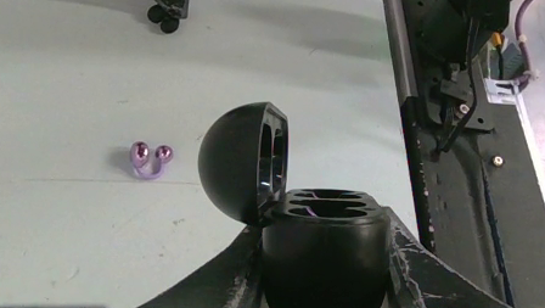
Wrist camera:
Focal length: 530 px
How far is point [444, 60] from me, looking through this camera? Answer in a sentence. Answer: The distance between the lens and point [444, 60] is 19.0 inches.
What is the distance between the camera and point [96, 211]? Answer in a sentence. Answer: Measured from the camera, point [96, 211] is 14.4 inches away.
Give me the range from the camera to point [1, 141]. Answer in a sentence. Answer: The range from the camera to point [1, 141] is 14.8 inches.
camera to point [363, 302] distance pls
Answer in a sentence. Answer: The camera depth at point [363, 302] is 3.7 inches.
